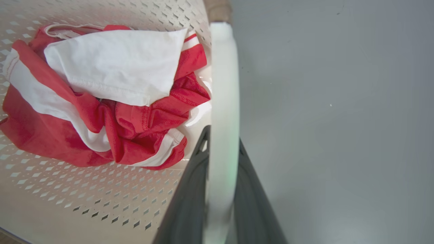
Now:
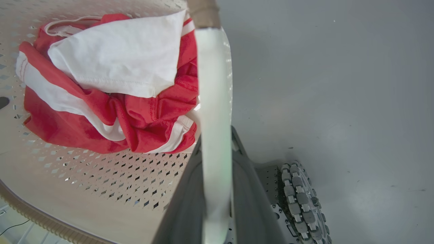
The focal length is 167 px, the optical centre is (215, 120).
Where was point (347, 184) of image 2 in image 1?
out of view
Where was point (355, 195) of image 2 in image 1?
out of view
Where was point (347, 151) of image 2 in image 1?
out of view
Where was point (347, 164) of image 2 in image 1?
out of view
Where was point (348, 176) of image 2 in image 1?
out of view
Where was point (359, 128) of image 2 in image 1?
out of view
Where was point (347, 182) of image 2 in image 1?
out of view
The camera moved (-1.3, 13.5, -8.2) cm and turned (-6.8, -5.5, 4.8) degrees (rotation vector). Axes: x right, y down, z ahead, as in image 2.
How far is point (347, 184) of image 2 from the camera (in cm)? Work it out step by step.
Same point in image 1: out of view, so can't triangulate
Depth by eye ≈ 30.5 cm
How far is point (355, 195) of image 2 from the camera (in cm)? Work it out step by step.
Same point in image 1: out of view, so can't triangulate
Depth by eye ≈ 31.3 cm
